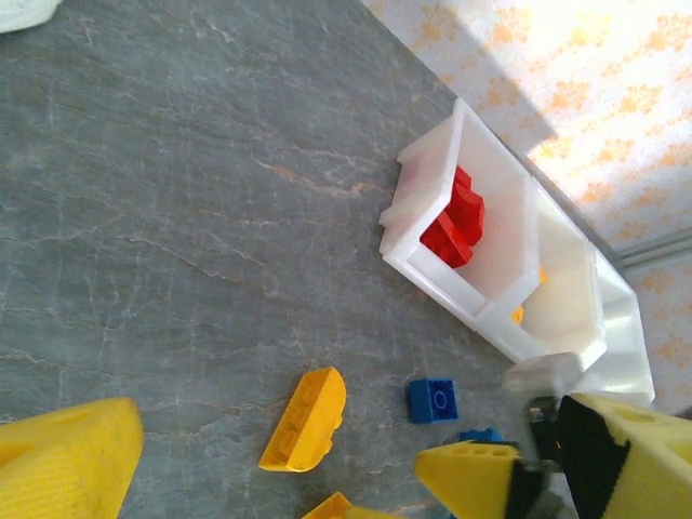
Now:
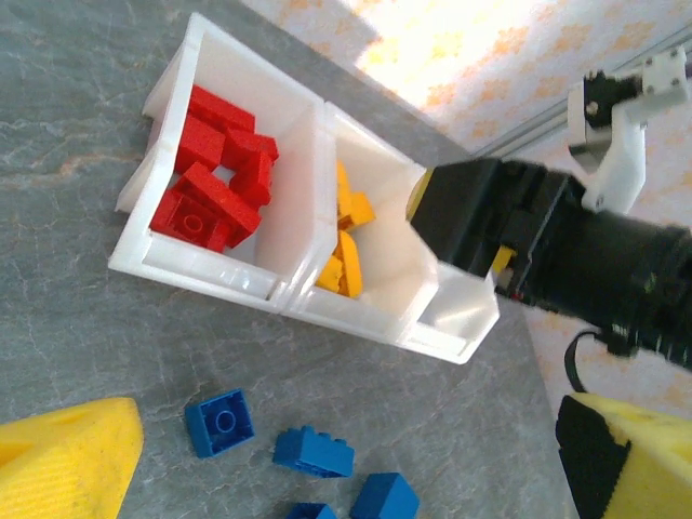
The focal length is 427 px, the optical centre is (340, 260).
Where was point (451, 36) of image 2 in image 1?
[622, 143]
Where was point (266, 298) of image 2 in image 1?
[474, 315]
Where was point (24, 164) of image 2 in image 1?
[335, 180]
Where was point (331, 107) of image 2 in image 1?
[535, 182]
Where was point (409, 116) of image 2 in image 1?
[566, 205]
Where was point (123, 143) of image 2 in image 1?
[384, 179]
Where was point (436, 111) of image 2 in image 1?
[589, 206]
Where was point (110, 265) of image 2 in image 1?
[385, 257]
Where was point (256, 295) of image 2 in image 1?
[468, 310]
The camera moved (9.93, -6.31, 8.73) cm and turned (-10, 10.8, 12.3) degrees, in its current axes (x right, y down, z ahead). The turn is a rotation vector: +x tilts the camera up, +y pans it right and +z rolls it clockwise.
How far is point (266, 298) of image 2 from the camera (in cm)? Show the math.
In image 1: (474, 315)
Lens distortion: small
With the camera's turn undone = (474, 315) rotated by (10, -10.8, -12.3) degrees = (390, 220)
Parallax in x = 390 - 266 = 124 px
Pixels from centre = 390 - 340 = 50 px
Depth = (focal length * move right - pixels from centre * move ahead) / parallax = (427 * 9.93 - 50 * 8.73) / 124 = (4240.11 - 436.5) / 124 = 3803.61 / 124 = 30.7 cm
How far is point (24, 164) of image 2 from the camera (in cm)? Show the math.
In image 1: (335, 180)
Lens distortion: small
With the camera's turn undone = (335, 180) rotated by (10, -10.8, -12.3) degrees = (225, 109)
Parallax in x = 225 - 24 = 201 px
Pixels from centre = 225 - 340 = -115 px
Depth = (focal length * move right - pixels from centre * move ahead) / parallax = (427 * 9.93 - (-115) * 8.73) / 201 = (4240.11 - (-1003.95)) / 201 = 5244.06 / 201 = 26.1 cm
